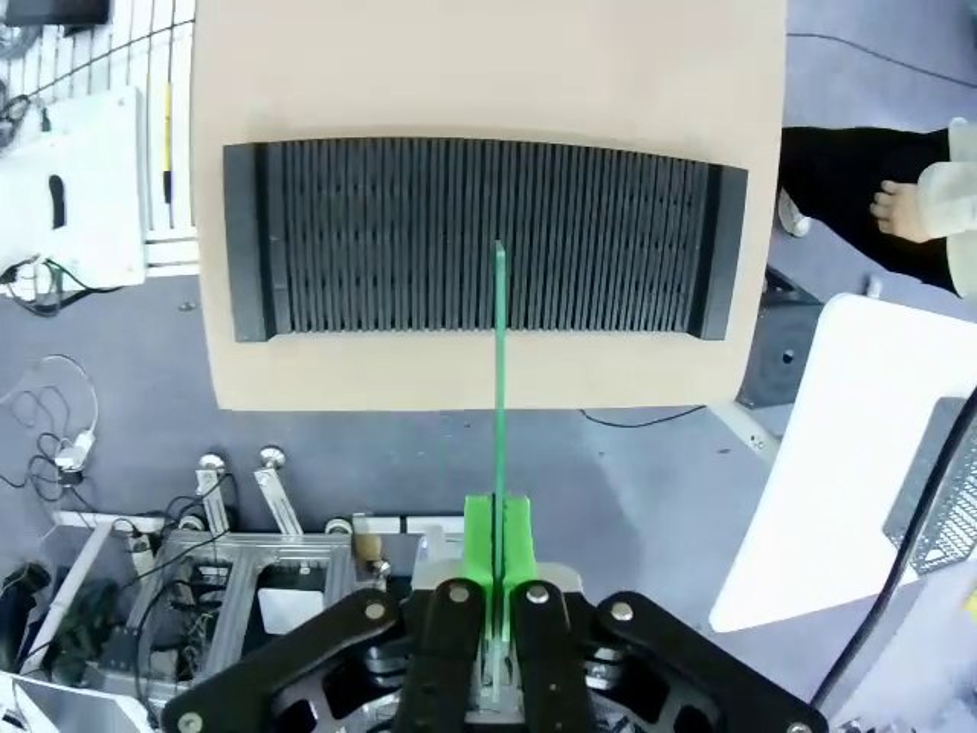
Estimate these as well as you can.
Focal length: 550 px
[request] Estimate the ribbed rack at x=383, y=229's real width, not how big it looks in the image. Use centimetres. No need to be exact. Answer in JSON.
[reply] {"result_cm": 18}
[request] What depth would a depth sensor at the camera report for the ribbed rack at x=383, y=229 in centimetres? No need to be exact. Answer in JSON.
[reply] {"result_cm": 47}
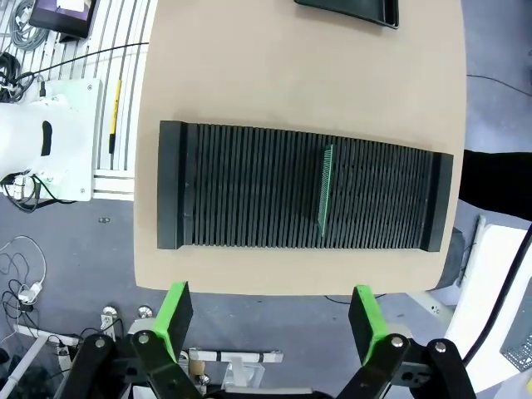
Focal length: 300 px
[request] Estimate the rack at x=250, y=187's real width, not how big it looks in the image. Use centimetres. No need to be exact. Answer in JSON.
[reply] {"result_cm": 18}
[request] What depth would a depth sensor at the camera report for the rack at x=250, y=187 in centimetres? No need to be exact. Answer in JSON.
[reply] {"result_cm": 43}
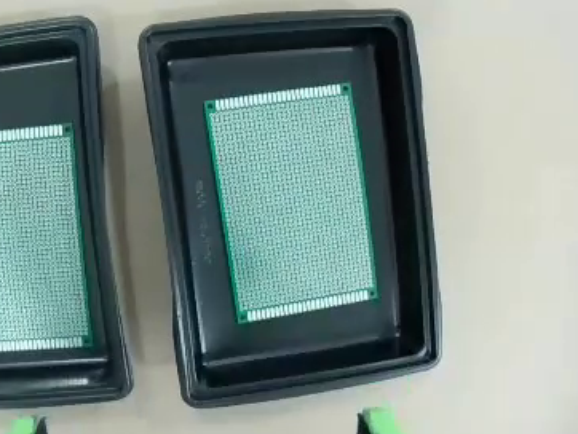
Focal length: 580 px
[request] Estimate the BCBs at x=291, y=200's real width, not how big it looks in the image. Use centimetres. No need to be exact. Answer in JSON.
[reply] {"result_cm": 8}
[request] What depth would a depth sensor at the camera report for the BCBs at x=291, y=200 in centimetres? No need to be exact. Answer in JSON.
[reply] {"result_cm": 30}
